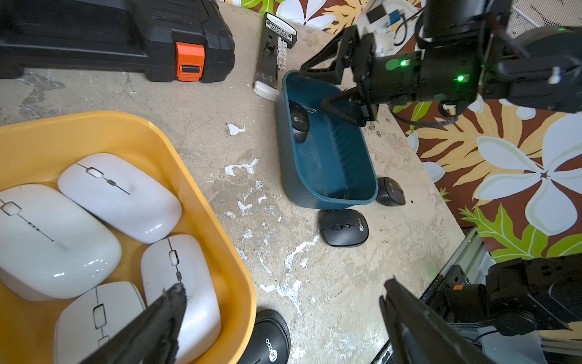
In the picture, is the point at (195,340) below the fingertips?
yes
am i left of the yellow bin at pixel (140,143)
no
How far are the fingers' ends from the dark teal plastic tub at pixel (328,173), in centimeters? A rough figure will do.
32 cm
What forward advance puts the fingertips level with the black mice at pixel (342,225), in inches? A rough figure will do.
8 in
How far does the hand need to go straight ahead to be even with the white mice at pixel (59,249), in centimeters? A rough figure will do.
6 cm
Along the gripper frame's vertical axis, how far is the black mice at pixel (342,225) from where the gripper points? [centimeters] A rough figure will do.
down 13 cm
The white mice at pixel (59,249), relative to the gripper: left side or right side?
left
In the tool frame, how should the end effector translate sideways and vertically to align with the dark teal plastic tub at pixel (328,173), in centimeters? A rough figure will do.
right 8 cm / down 9 cm
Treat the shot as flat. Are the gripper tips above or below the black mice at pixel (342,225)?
below
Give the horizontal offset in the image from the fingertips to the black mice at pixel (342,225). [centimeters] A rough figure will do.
right 9 cm
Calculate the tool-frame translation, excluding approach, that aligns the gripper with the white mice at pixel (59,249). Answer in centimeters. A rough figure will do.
left 19 cm / down 3 cm
